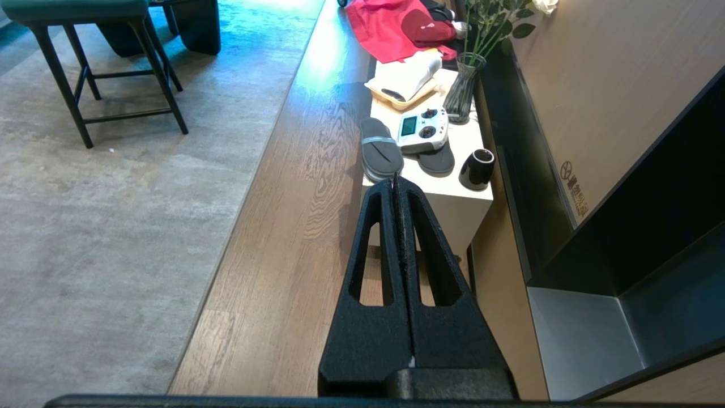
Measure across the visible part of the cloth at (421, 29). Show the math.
Actual size: about 22.9 cm
Edges: (402, 22), (450, 40)
Size in the image = sqrt((450 - 402)^2 + (40 - 22)^2) = 51 px
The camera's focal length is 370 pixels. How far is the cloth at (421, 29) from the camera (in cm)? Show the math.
Depth = focal length * actual size / size in the image = 370 * 22.9 / 51 = 166.1 cm
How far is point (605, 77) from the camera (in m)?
0.727
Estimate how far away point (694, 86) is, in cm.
54.3
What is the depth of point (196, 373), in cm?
105.6
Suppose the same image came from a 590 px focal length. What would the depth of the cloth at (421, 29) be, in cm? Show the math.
Depth = focal length * actual size / size in the image = 590 * 22.9 / 51 = 264.9 cm
